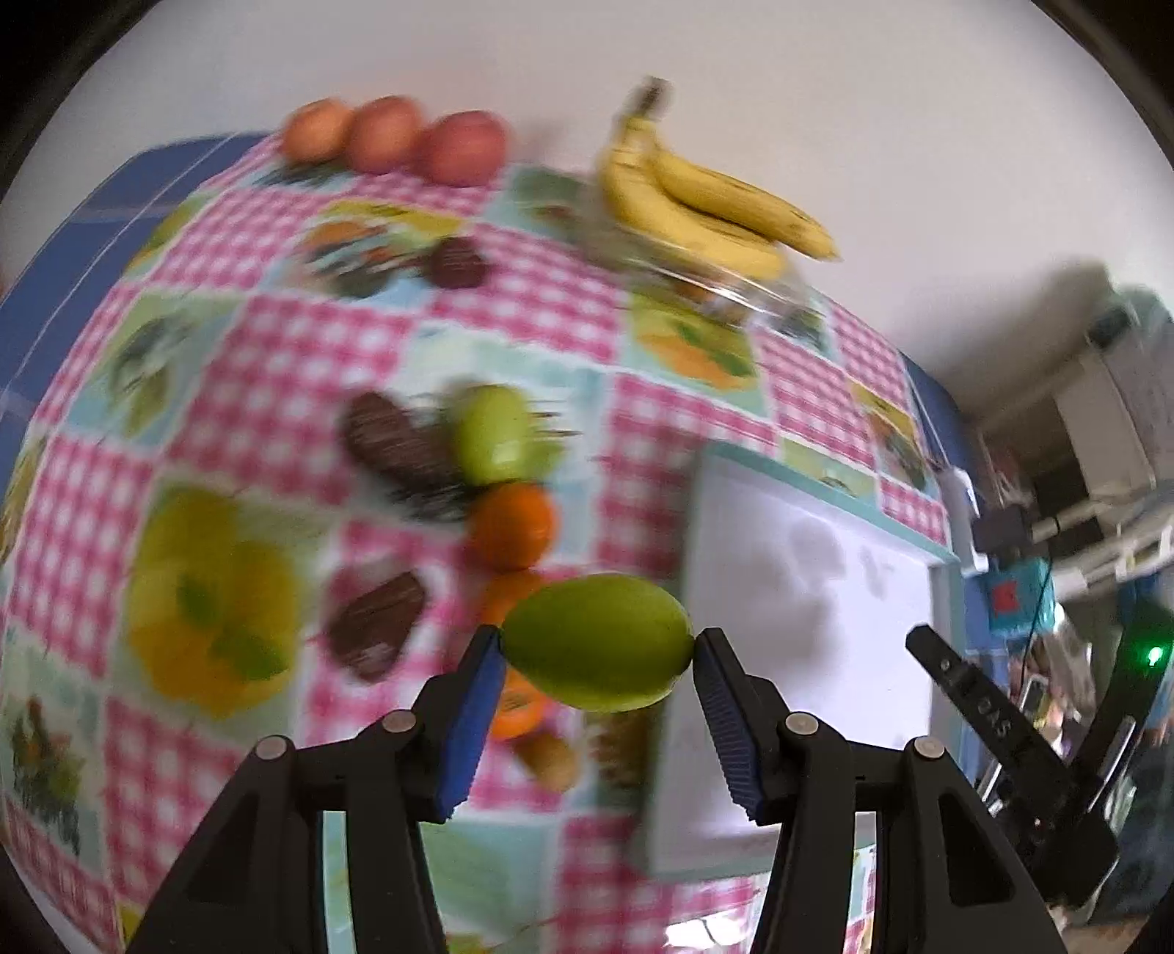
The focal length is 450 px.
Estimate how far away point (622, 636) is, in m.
0.104
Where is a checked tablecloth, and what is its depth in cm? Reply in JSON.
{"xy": [514, 308], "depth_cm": 25.3}
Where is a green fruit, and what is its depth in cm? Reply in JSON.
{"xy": [599, 642], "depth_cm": 10.3}
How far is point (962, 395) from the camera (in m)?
0.504
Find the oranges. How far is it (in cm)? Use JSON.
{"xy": [511, 524], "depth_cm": 18.2}
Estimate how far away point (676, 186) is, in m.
0.257
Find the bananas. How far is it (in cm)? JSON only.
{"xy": [705, 205], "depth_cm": 27.1}
